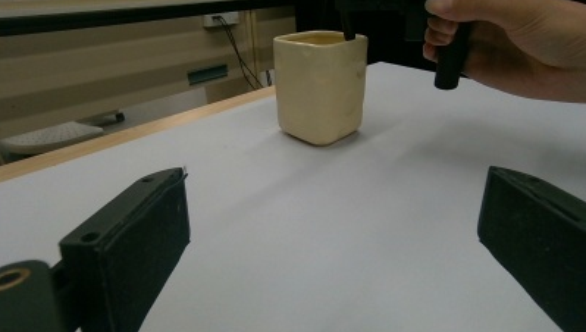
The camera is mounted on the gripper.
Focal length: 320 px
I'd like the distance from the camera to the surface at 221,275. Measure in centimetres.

It's about 21.0 centimetres away.

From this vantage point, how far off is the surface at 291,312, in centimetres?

The depth is 18.5 centimetres.

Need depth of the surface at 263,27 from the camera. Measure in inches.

The depth is 63.0 inches.

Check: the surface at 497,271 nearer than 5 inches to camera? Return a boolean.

False

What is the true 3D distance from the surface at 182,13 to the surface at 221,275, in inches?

About 44.0 inches.

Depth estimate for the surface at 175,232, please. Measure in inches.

3.5 inches, roughly.

